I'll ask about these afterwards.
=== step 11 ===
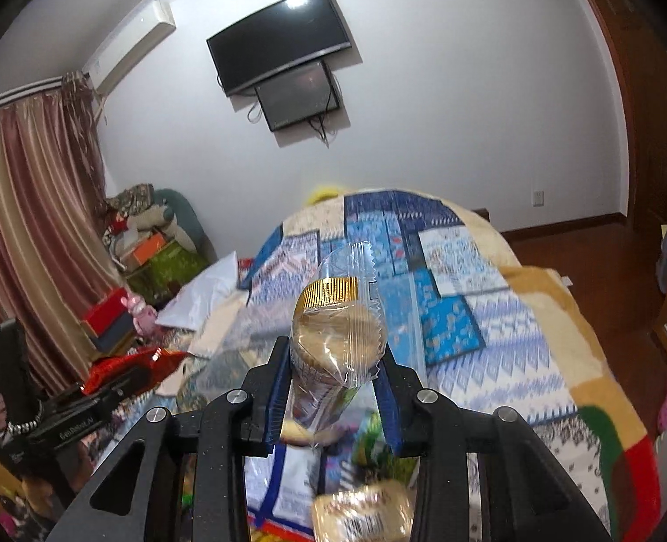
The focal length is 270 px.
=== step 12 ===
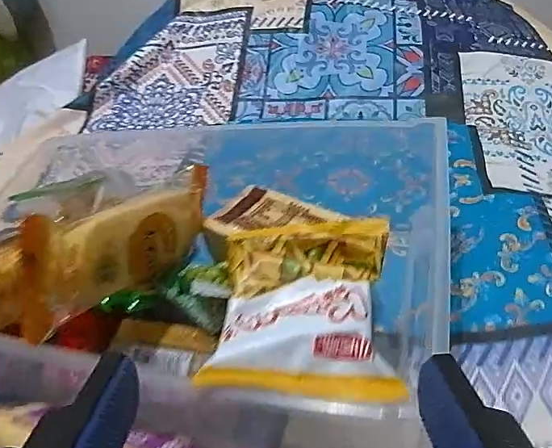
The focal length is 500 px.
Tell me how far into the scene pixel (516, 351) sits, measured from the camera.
Pixel (516, 351) has a depth from the camera of 210 mm.

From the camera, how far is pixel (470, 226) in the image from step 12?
Pixel (470, 226) in the image from step 12 lies at roughly 279 mm from the camera.

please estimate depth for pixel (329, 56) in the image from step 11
Pixel (329, 56) in the image from step 11 appears at a camera distance of 1080 mm.

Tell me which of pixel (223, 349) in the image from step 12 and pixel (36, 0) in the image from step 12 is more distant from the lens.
Out of pixel (223, 349) in the image from step 12 and pixel (36, 0) in the image from step 12, the one further from the camera is pixel (36, 0) in the image from step 12.

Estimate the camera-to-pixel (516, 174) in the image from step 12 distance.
The range from the camera to pixel (516, 174) in the image from step 12 is 318 mm.

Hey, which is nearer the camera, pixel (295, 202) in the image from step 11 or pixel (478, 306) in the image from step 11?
Of pixel (295, 202) in the image from step 11 and pixel (478, 306) in the image from step 11, the lower depth value goes to pixel (478, 306) in the image from step 11.

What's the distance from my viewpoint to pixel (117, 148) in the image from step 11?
Pixel (117, 148) in the image from step 11 is at a depth of 1484 mm.

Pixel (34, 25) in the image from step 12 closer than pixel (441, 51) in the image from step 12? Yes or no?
No

